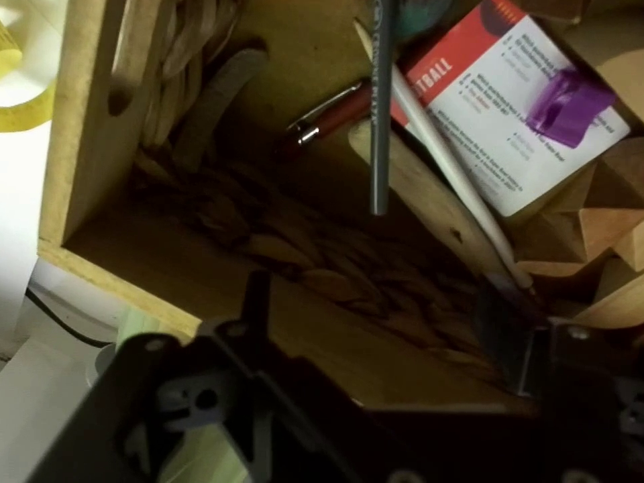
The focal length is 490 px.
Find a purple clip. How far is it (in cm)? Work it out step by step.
Pixel: (573, 101)
Edges: (542, 91), (590, 123)
Span in the image = √((590 - 542)² + (123 - 91)²) = 58 px
Real span ≈ 2.2 cm
Depth = focal length · real span / span in the image = 490 · 2.2 / 58 = 18.6 cm
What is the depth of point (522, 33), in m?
0.195
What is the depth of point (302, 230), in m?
0.239
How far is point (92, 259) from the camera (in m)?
0.176
